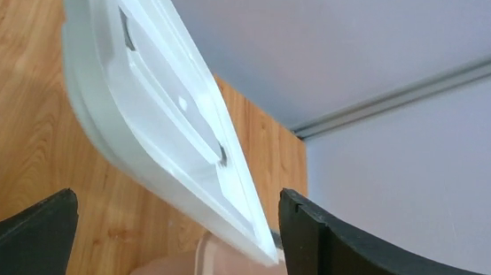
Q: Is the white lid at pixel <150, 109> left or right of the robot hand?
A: left
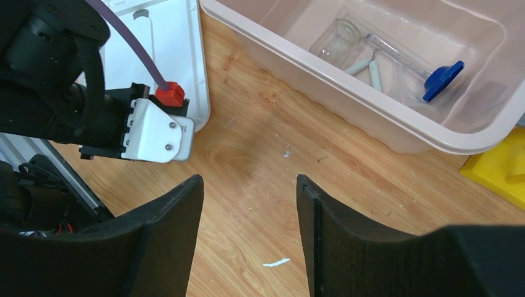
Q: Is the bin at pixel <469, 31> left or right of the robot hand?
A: right
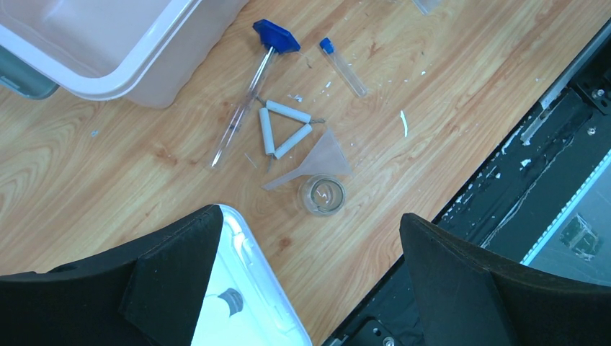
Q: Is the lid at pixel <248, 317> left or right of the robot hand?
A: left
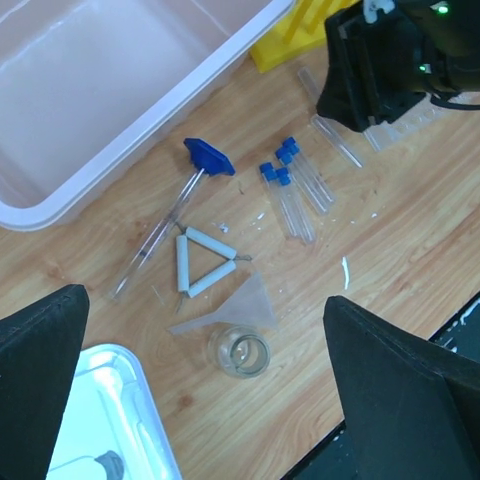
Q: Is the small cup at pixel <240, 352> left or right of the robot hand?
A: right
